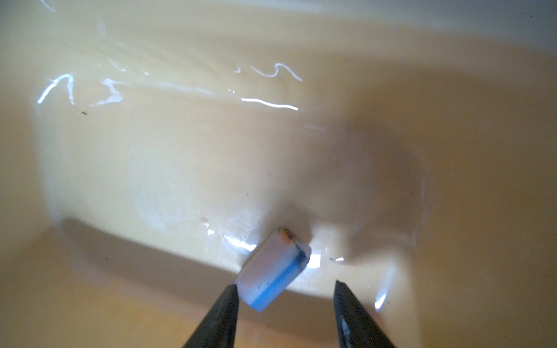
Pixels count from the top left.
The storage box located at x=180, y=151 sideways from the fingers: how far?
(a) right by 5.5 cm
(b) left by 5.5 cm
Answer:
b
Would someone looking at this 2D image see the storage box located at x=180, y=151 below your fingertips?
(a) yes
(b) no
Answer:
b
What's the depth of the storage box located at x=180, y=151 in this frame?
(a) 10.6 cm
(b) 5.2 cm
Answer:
a
